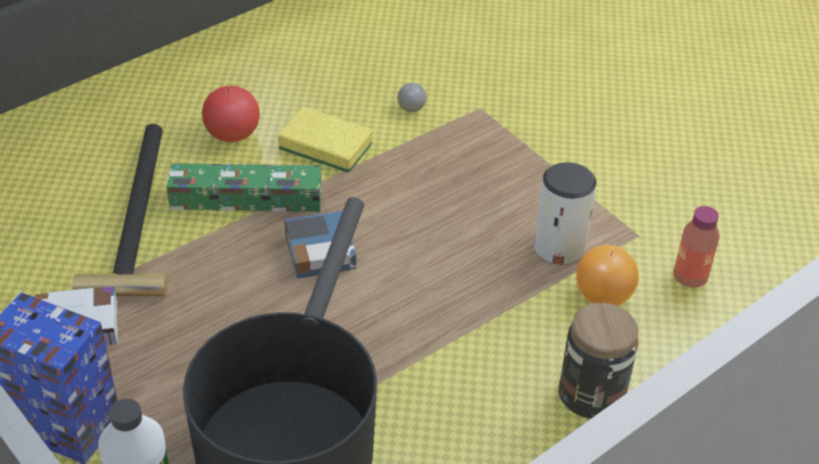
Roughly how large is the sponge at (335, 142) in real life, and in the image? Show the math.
Real size ≈ 11.8 cm
Opposite edges: (285, 126), (365, 152)
Size in pixels = √((365 − 285)² + (152 − 126)²) = 84 px
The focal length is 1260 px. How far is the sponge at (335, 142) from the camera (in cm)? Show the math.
Distance = focal length × real size / size in pixels = 1260 × 11.8 / 84 = 177.0 cm
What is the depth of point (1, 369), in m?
1.298
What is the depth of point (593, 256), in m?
1.519
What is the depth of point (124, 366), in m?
1.459
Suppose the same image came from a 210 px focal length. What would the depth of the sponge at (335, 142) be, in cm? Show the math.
Distance = focal length × real size / size in pixels = 210 × 11.8 / 84 = 29.5 cm
